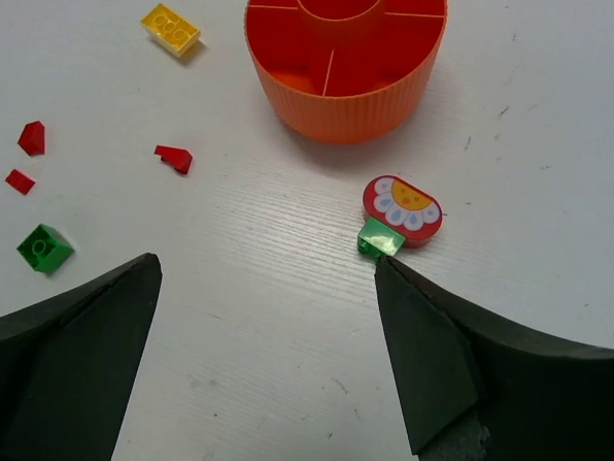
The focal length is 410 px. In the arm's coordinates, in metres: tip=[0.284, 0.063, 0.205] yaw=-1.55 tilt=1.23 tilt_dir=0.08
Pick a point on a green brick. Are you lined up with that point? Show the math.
Green brick: pixel (381, 237)
Going straight down, the gripper lands at: (314, 317)
Gap right in the image: about 0.055 m
Gap up in the image: about 0.056 m
Image right, in the arm's axes = (cos(yaw), sin(yaw)) = (cos(-1.55), sin(-1.55)) = (0.021, -1.000)
Image up, in the arm's axes = (-sin(yaw), cos(yaw)) = (1.000, 0.021)
Move = gap right * image right + gap up * image up = 0.055 * (0.021, -1.000) + 0.056 * (1.000, 0.021) = (0.057, -0.054) m
Goal = tip + move = (0.284, 0.063) + (0.057, -0.054) = (0.341, 0.009) m
Length of the move = sqrt(0.057^2 + (-0.054)^2) = 0.079 m
Lined up (within 0.02 m)? 0.079 >= 0.02, so no
